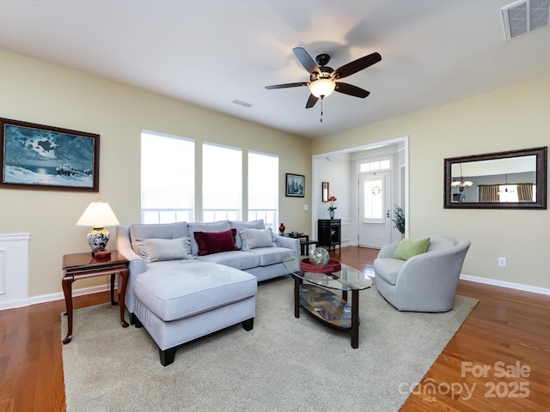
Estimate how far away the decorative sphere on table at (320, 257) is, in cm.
262.3
